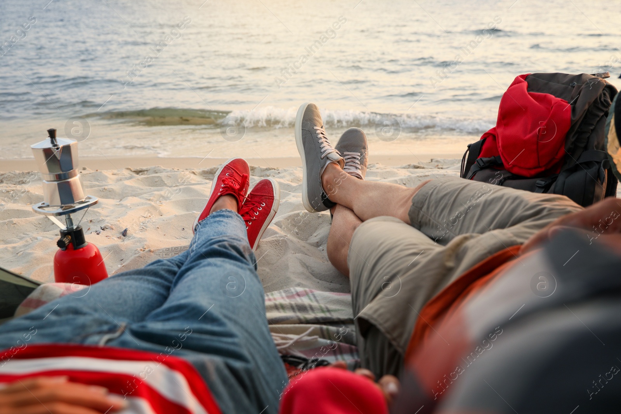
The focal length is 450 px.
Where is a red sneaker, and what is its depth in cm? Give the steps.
Pixel: (228, 185)
Opposite edges: (192, 230), (246, 162)
Apparent size = √((246 - 192)² + (230 - 162)²) = 87 px
Physical size ≈ 23.6 cm
Depth = focal length · physical size / apparent size = 450 · 23.6 / 87 = 122.1 cm
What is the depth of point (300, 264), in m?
1.067
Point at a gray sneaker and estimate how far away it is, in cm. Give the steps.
Pixel: (314, 157)
Opposite edges: (309, 103), (318, 212)
Apparent size = √((318 - 309)² + (212 - 103)²) = 109 px
Physical size ≈ 32.0 cm
Depth = focal length · physical size / apparent size = 450 · 32.0 / 109 = 132.1 cm
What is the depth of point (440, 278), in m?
0.569
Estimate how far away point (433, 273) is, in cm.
57.3
